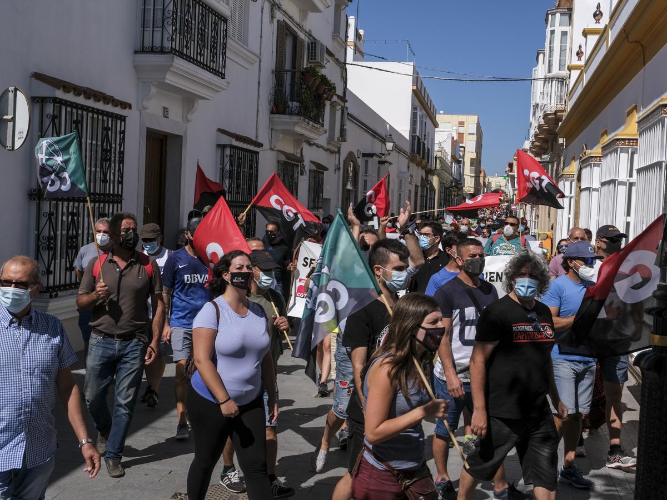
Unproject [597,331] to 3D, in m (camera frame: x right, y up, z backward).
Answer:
(1.69, -0.53, -5.07)

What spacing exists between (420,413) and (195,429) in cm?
152

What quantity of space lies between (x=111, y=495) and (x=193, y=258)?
232cm

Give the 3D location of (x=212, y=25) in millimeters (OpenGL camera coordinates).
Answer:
(-1948, 3596, -12682)

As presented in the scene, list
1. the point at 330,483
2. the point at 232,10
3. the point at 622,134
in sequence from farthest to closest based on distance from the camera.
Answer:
the point at 232,10, the point at 622,134, the point at 330,483

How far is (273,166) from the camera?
1796cm

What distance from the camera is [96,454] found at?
374 centimetres

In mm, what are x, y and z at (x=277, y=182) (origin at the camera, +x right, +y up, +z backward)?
(-734, 887, -10392)

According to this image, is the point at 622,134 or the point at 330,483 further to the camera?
the point at 622,134

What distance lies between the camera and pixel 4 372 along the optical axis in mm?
3598

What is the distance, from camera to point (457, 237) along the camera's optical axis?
21.4 feet

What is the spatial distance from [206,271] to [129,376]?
1451mm

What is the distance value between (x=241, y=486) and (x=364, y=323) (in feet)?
5.27

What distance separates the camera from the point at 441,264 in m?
7.72

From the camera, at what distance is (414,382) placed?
3720mm

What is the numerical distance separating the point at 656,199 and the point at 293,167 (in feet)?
36.9

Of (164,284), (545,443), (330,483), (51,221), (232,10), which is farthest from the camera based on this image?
(232,10)

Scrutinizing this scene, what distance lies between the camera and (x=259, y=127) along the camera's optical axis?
1681 centimetres

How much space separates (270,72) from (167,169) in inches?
210

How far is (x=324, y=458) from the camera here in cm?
586

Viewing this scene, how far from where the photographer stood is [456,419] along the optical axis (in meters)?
5.64

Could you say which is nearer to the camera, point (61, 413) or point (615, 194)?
point (61, 413)

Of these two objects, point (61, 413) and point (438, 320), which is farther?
point (61, 413)
